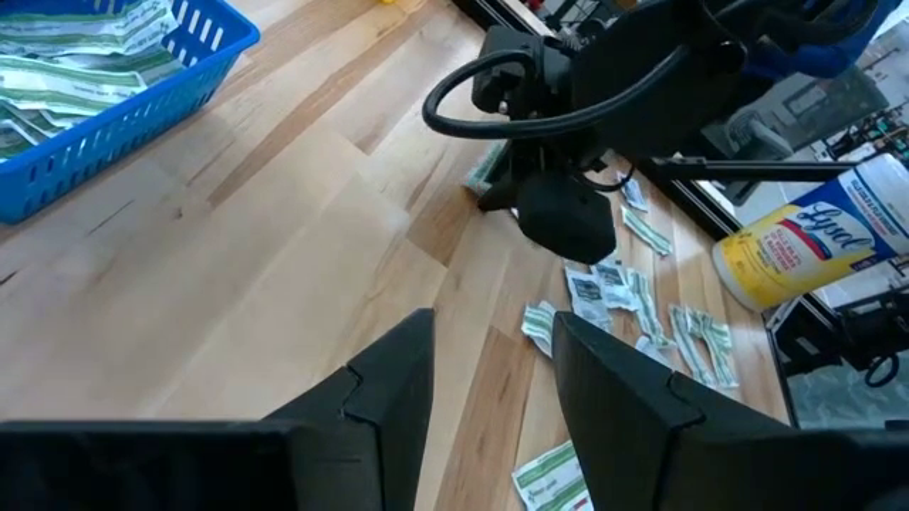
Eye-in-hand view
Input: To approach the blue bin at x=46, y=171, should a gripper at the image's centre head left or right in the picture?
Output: left
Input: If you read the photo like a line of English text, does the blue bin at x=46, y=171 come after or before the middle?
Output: before
